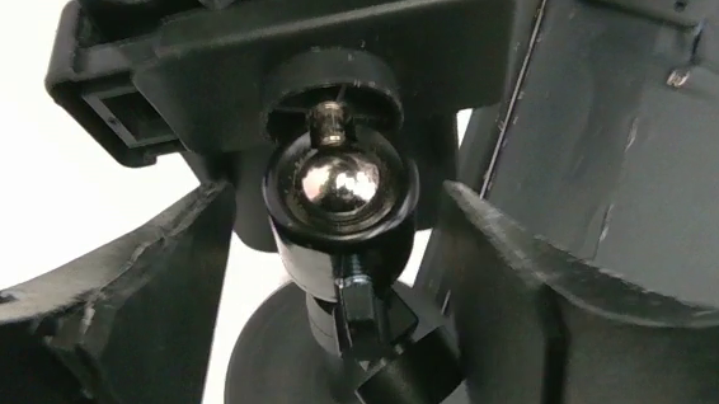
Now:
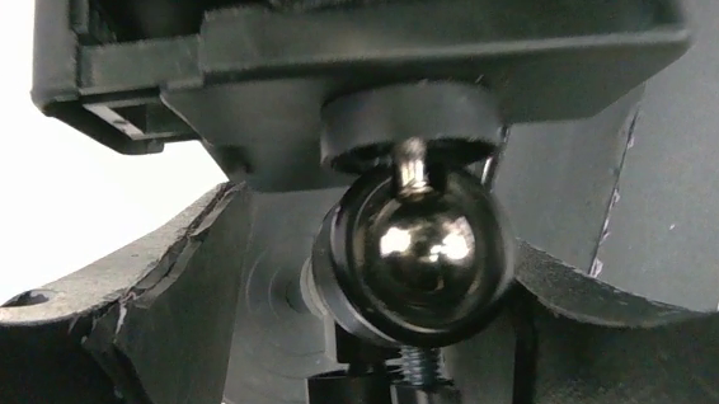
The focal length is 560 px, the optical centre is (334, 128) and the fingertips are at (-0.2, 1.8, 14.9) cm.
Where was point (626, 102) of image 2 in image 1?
[601, 187]
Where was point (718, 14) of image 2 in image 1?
[689, 109]
